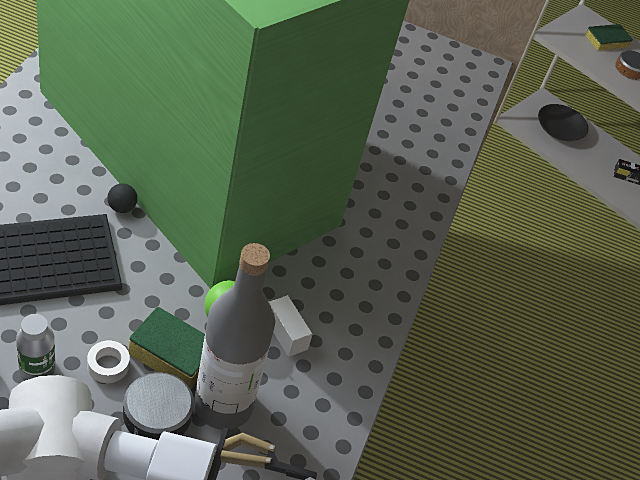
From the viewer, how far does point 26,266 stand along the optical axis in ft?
4.194

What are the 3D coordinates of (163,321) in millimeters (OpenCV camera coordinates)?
(-202, 105, 1236)

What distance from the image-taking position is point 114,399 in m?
1.194

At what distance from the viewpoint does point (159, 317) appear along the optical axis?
4.063 ft

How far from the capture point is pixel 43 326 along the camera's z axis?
44.63 inches

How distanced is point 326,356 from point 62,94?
57.5 cm

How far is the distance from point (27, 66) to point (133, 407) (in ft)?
2.217

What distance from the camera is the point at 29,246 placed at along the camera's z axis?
1.301 m

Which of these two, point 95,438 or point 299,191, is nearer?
point 95,438

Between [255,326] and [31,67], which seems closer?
[255,326]

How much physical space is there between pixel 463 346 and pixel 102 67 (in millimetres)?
1247

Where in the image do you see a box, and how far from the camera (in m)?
(290, 326), 1.268 m

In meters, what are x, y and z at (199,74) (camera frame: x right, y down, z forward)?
(-0.141, -0.193, 1.119)

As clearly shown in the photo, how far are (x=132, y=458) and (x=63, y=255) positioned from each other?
0.370 metres

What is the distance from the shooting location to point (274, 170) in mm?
1212

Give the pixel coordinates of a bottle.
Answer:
(35, 347)

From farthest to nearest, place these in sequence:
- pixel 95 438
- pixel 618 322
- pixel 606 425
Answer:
pixel 618 322, pixel 606 425, pixel 95 438

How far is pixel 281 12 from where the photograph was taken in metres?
1.020

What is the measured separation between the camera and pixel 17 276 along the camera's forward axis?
1.265 meters
